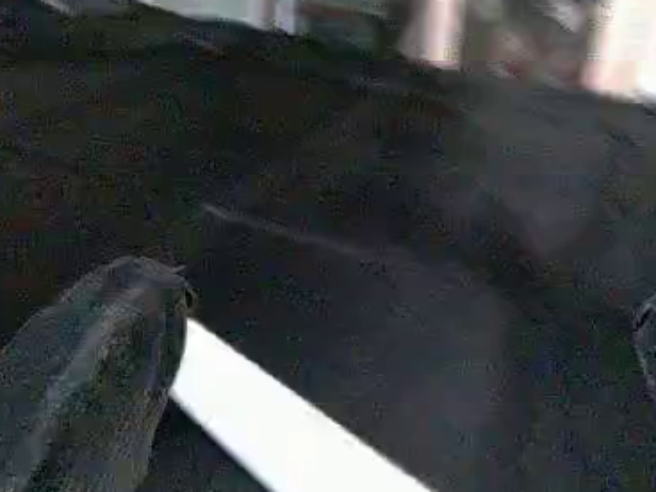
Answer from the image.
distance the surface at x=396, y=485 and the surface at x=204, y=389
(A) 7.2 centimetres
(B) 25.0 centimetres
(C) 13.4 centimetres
A
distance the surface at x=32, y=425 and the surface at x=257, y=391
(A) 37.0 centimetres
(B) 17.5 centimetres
B
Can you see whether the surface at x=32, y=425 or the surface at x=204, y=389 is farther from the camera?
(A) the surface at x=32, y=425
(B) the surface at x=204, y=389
B
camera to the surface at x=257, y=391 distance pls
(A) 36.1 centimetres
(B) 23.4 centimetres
B
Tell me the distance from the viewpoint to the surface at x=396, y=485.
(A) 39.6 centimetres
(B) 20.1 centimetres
B
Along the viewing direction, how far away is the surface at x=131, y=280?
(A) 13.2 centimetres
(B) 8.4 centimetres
B
